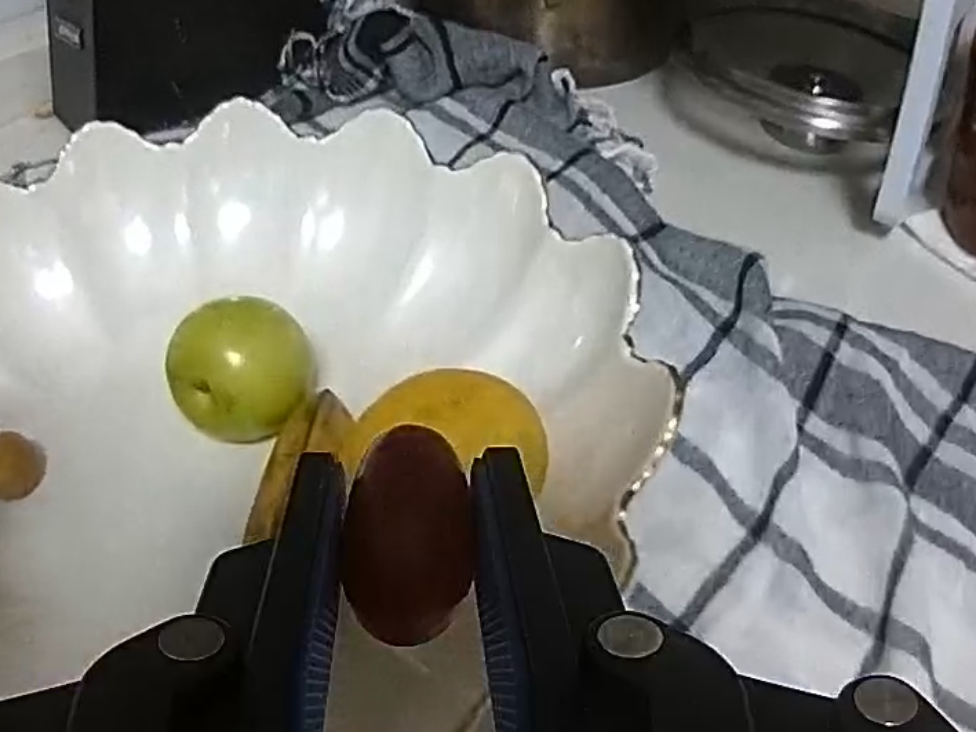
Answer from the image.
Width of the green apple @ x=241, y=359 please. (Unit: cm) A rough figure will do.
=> Approximately 5 centimeters
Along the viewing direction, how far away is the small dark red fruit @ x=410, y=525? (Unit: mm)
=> Approximately 111 millimeters
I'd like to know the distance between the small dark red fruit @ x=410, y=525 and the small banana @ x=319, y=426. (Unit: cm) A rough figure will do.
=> Approximately 15 centimeters
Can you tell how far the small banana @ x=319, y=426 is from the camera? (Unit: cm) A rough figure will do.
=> Approximately 26 centimeters
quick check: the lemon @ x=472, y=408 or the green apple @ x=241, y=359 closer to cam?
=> The lemon
